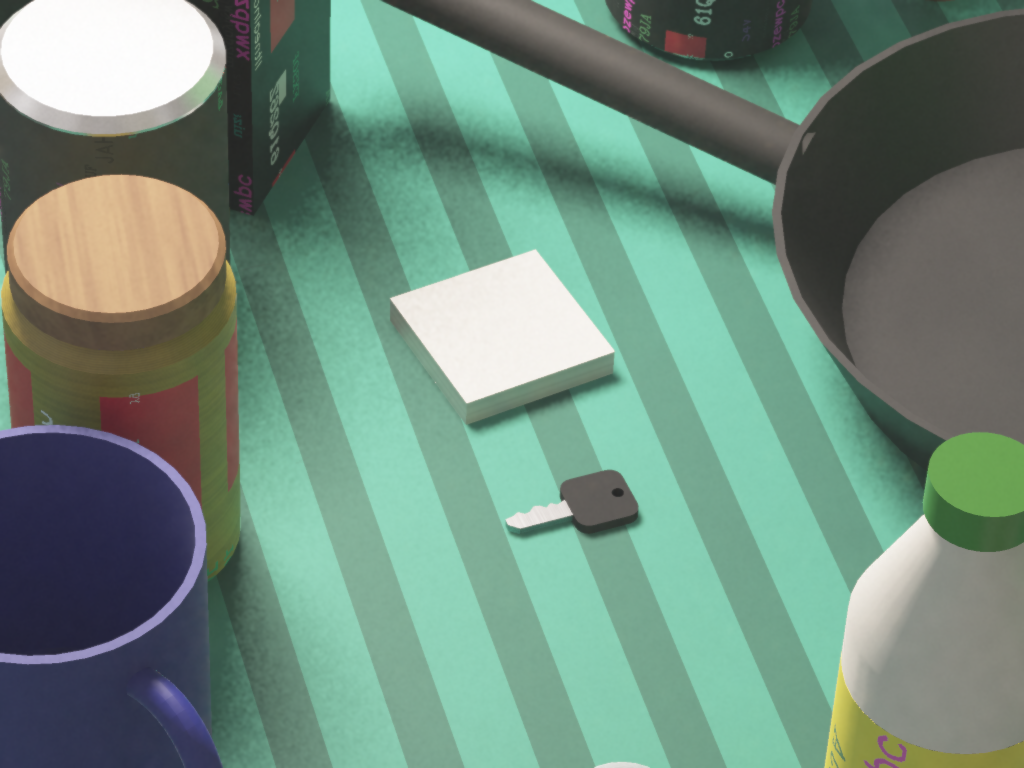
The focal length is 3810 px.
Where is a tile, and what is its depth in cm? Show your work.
Position in the image: (501, 336)
Edges: (422, 363), (580, 308)
Size in the image = √((580 - 422)² + (363 - 308)²) = 167 px
Physical size ≈ 5.7 cm
Distance = focal length × physical size / size in the image = 3810 × 5.7 / 167 = 130.0 cm
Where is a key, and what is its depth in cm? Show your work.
Position in the image: (583, 505)
Edges: (505, 525), (631, 493)
Size in the image = √((631 - 505)² + (525 - 493)²) = 130 px
Physical size ≈ 4.3 cm
Distance = focal length × physical size / size in the image = 3810 × 4.3 / 130 = 126.0 cm
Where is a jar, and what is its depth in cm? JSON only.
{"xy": [131, 331], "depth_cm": 108.9}
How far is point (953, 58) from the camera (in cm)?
132.1
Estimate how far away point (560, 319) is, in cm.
125.8
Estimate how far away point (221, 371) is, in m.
1.122
